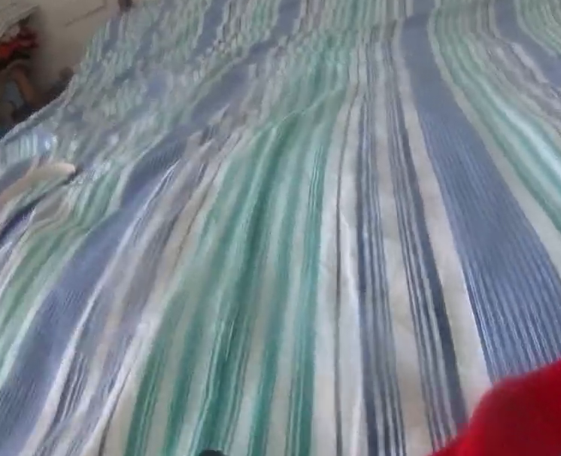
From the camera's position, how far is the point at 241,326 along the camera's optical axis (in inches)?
9.94

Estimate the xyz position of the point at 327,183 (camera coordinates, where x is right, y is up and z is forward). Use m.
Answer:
(0.035, 0.034, 0.359)

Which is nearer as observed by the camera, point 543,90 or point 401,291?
point 401,291

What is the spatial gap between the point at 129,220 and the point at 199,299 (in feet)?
0.515

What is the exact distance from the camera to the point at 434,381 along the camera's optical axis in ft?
0.621

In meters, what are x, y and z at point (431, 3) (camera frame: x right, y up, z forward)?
(0.298, 0.520, 0.919)

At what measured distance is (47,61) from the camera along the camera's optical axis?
1695mm

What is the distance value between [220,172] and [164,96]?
1.335ft

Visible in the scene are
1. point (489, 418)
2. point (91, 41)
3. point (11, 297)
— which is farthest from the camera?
point (91, 41)

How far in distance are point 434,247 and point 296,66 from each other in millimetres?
536

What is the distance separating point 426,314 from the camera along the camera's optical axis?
0.733ft

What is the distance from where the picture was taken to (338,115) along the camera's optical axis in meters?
0.493

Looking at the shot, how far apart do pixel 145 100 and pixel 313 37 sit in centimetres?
34.4

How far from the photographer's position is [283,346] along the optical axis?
23.3 centimetres

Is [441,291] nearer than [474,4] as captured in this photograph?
Yes

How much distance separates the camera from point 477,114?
43.9 cm

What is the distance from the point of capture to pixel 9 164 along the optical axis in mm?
746

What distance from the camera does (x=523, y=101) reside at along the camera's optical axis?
0.453 metres

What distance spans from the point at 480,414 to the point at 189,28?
45.24 inches

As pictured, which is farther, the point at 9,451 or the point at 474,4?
the point at 474,4

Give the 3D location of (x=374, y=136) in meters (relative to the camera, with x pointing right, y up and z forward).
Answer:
(0.084, 0.087, 0.421)

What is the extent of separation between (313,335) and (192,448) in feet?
0.277

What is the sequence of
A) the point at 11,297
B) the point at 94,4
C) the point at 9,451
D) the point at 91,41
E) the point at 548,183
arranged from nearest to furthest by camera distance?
the point at 9,451 → the point at 548,183 → the point at 11,297 → the point at 91,41 → the point at 94,4
